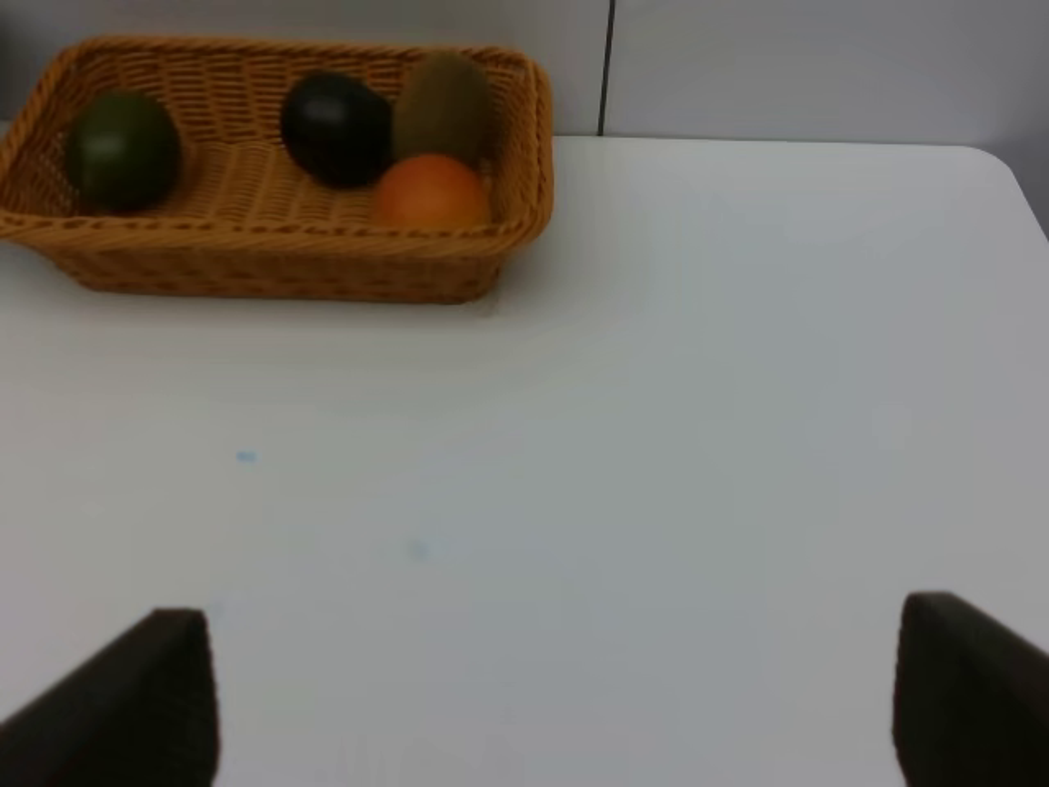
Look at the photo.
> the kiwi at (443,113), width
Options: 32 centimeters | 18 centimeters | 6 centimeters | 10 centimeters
6 centimeters
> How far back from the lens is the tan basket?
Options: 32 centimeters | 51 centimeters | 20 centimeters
51 centimeters
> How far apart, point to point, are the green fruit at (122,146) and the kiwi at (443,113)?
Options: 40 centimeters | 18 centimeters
18 centimeters
